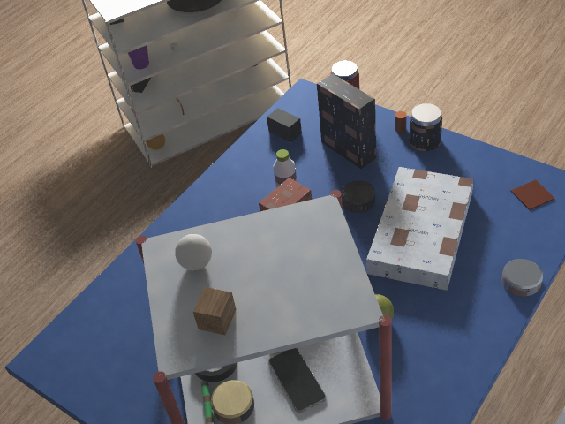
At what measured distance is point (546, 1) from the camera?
3775 mm

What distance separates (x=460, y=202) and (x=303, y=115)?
0.57 m

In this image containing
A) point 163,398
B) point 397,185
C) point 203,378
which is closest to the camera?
point 163,398

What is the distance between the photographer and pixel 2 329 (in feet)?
9.01

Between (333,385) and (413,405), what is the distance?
166mm

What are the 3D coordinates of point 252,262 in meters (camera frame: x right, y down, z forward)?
(-0.056, 0.093, 1.432)

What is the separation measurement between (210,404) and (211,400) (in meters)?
0.02

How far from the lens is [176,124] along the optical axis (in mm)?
3180

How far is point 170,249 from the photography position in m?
1.47

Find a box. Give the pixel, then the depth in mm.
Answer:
[347,120], 1957 mm

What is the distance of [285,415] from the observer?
1558 mm

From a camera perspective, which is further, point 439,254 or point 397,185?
point 397,185

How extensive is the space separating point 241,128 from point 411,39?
964mm

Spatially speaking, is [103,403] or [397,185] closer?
[103,403]

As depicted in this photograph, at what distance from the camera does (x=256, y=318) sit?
1346mm

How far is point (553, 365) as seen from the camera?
243.3 cm

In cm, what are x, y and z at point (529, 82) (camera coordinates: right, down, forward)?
(107.0, -56.1, 337.4)

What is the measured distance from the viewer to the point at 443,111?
3.30 meters
